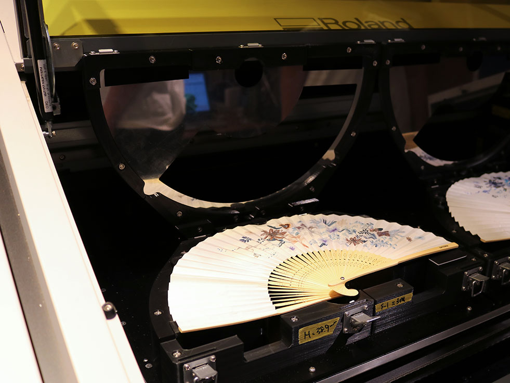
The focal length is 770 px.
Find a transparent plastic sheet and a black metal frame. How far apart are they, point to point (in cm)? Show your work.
Transparent plastic sheet: pixel (227, 128), depth ≈ 121.2 cm
Black metal frame: pixel (232, 61), depth ≈ 110.3 cm
Offset in the image plane ≈ 9.1 cm
Depth offset = 121.2 - 110.3 = 10.9 cm
Straight-line distance = sqrt(offset in the image plane^2 + depth offset^2) = sqrt(9.1^2 + 10.9^2) = 14.2 cm
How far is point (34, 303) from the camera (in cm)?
81.7
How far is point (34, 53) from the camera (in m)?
0.967
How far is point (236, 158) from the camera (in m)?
1.286
